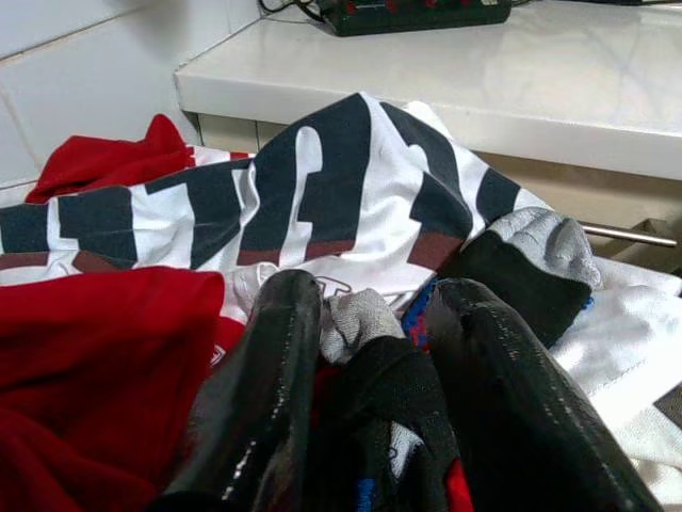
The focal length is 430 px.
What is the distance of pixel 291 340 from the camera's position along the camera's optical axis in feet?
0.224

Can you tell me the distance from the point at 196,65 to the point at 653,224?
445 mm

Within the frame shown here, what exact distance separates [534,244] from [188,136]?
1.115 feet

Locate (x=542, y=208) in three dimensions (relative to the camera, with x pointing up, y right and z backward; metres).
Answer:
(0.024, 0.111, -0.237)

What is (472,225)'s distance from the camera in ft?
0.747

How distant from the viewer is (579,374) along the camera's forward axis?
176 mm

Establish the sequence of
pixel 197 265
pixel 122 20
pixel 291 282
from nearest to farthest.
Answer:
1. pixel 291 282
2. pixel 197 265
3. pixel 122 20

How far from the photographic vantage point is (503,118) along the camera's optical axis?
357 millimetres

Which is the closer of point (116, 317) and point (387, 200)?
point (116, 317)

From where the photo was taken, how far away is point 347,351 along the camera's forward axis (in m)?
0.164

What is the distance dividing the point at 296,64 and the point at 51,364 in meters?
0.357

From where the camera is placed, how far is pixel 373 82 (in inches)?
15.41

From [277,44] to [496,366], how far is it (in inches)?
18.66

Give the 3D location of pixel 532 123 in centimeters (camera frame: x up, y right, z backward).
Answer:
(10.6, 15.8, -35.4)

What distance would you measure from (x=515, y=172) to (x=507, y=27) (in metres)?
0.261

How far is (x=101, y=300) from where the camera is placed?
0.513 ft

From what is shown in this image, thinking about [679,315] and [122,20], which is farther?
[122,20]

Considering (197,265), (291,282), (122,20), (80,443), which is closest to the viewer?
(291,282)

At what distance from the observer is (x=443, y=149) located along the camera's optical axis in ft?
0.860

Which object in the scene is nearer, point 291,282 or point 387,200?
point 291,282

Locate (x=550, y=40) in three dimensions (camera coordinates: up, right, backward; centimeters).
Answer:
(25.3, 25.1, -51.4)

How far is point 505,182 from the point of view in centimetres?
26.3

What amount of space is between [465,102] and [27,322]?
340 millimetres
